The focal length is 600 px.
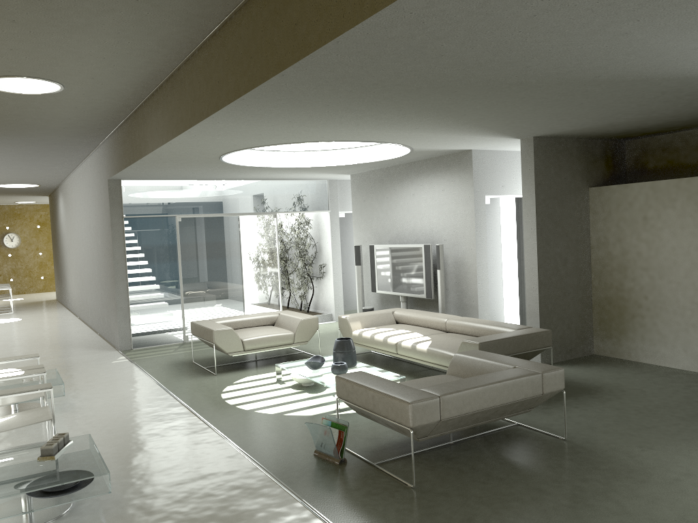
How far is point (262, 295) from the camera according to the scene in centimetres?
1070

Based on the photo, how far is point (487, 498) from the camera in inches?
148

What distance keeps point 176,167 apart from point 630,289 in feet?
19.7

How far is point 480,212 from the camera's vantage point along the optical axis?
803 centimetres

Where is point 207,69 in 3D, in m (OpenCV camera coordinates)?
(-1.15, -1.56, 4.90)

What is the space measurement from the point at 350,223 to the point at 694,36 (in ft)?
28.5

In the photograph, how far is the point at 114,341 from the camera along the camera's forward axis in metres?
9.88

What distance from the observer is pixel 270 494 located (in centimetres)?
398

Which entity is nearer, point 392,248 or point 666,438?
point 666,438

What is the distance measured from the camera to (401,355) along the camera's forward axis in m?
6.97

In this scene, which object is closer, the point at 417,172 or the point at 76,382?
the point at 76,382

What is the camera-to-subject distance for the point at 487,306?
8126mm

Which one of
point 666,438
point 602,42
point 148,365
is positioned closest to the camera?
point 602,42

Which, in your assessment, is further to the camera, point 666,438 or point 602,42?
point 666,438

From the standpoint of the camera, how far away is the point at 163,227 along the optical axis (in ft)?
32.3

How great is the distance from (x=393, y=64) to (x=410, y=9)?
35.7 inches

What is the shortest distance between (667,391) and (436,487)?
3169mm

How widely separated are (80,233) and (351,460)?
1025 cm

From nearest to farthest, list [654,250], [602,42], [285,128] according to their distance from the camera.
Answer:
[602,42] < [285,128] < [654,250]

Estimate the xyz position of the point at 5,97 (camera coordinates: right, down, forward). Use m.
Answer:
(-3.62, -1.73, 6.37)

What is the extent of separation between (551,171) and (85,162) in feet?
28.0

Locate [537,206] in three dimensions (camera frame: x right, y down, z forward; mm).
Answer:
(2210, -643, 7089)

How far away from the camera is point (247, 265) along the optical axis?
10546 millimetres
